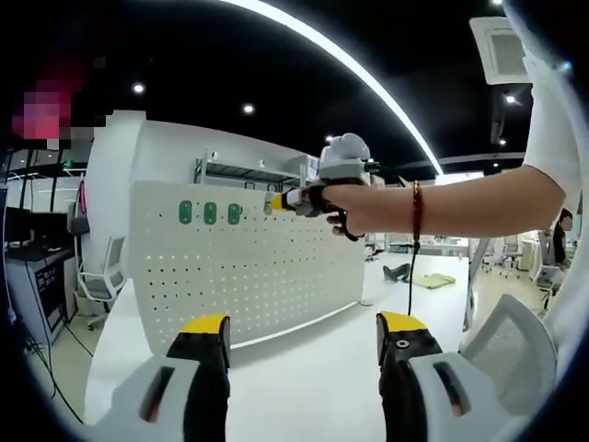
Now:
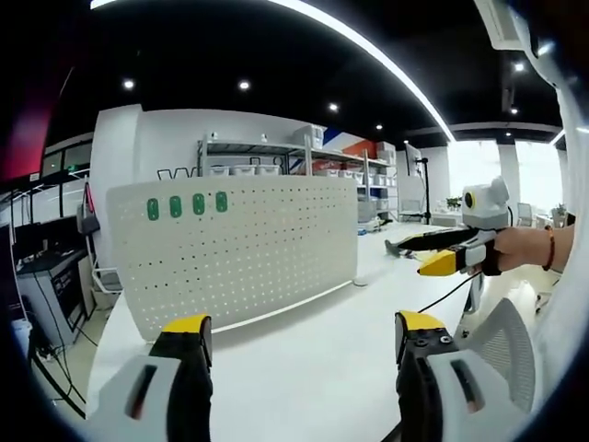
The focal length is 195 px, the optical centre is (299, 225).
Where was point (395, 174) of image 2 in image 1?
hidden
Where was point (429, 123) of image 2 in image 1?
[419, 157]
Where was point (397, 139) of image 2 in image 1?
[386, 173]
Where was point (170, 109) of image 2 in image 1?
[172, 122]
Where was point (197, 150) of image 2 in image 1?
[195, 169]
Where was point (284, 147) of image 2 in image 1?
[280, 175]
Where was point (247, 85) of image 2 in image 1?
[250, 108]
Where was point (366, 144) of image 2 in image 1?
hidden
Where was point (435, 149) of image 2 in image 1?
[424, 182]
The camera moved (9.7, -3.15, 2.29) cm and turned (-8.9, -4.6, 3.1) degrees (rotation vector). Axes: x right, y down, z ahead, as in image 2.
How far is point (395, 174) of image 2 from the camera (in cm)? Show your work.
Match in image 1: hidden, so can't triangulate
Depth ~ 462.5 cm
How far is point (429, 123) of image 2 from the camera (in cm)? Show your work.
Match in image 1: (419, 157)
Lens distortion: too large to triangulate
Depth ~ 377.3 cm
